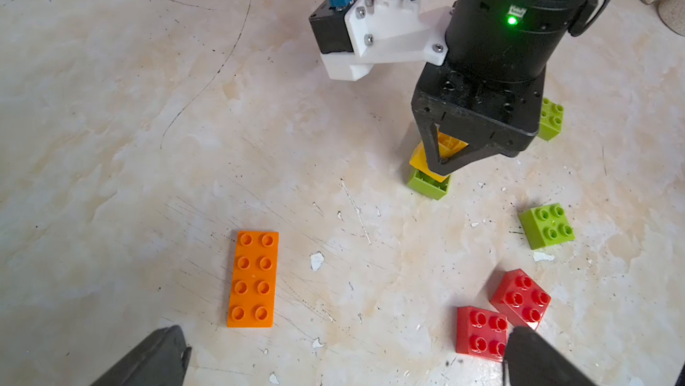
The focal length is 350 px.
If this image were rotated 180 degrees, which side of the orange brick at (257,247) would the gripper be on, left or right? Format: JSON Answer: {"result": "left"}
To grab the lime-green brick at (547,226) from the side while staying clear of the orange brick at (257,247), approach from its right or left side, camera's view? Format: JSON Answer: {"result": "right"}
